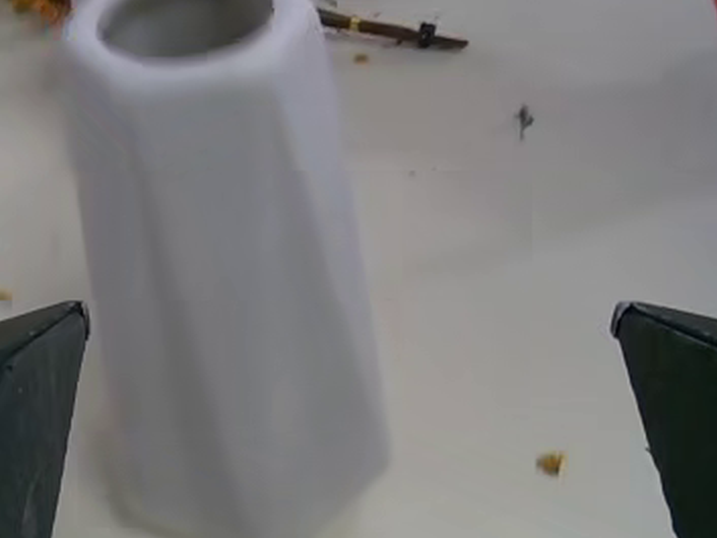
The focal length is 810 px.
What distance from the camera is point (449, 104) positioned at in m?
0.364

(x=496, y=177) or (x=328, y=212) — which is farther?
(x=496, y=177)

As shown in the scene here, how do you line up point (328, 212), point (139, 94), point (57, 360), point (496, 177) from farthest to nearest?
point (496, 177) → point (328, 212) → point (139, 94) → point (57, 360)

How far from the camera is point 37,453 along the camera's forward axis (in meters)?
0.083

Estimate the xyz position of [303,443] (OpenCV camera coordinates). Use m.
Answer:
(-0.014, 0.043, 0.197)

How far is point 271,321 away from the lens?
0.166 metres

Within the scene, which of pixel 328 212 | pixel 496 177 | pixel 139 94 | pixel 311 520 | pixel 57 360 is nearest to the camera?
pixel 57 360

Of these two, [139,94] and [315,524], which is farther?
[315,524]

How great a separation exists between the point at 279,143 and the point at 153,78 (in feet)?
0.080

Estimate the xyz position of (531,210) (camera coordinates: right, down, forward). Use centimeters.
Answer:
(6.6, -2.3, 32.0)

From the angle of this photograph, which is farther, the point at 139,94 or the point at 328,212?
the point at 328,212

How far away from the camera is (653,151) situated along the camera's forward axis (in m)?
0.346

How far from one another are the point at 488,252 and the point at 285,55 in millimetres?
181

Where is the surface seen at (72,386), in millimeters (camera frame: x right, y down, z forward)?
(-37, 15, 100)

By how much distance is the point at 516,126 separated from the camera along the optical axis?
0.354 metres

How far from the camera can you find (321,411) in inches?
7.69

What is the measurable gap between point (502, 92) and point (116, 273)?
25.5 cm

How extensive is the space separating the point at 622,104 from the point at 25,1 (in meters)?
0.288

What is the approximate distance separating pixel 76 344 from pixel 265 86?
0.185ft

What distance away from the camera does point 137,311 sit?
161 mm

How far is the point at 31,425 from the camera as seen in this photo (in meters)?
0.081

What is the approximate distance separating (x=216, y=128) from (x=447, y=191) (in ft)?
0.656

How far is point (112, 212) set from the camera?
14.7 centimetres
